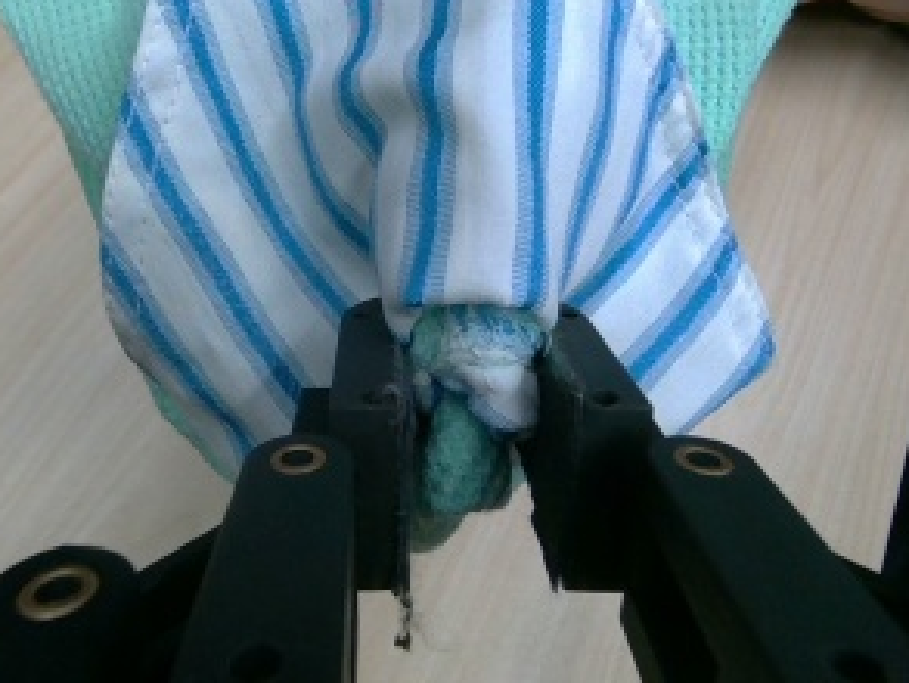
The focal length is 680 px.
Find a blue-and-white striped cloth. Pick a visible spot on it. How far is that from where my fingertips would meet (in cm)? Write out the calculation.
Where the fingertips would meet: at (457, 355), depth ≈ 11.4 cm
Blue-and-white striped cloth: at (411, 135), depth ≈ 8.9 cm
Forward = object depth - fingertip depth = 8.9 - 11.4 = -2.5 cm
Right of the fingertips ≈ -0.8 cm
Down from the fingertips ≈ -3.1 cm
Straight-line distance = √(forward² + right² + down²) = √((-2.5)² + (-0.8)² + (-3.1)²) = 4.1 cm
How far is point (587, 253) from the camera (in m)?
0.096
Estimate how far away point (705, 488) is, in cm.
6.6
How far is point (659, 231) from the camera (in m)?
0.101
